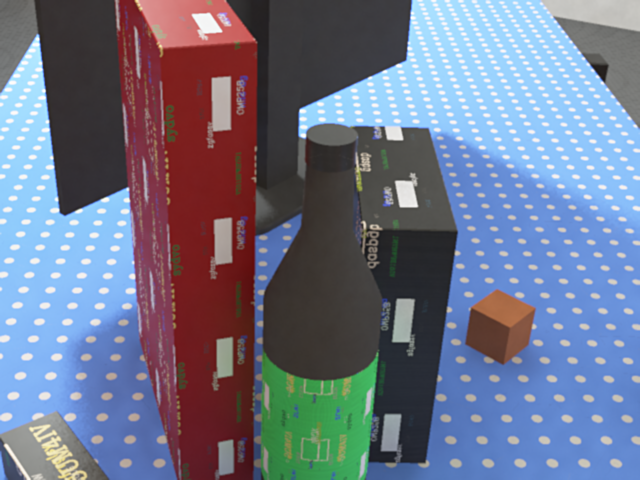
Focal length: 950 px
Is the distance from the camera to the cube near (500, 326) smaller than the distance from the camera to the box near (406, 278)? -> No
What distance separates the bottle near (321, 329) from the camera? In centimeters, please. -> 56.9
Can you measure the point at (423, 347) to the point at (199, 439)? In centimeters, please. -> 17.3
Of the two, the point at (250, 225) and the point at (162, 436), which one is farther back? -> point at (162, 436)
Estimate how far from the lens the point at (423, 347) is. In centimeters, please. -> 67.8
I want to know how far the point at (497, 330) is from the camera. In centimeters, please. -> 83.7
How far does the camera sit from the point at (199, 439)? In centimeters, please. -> 67.5
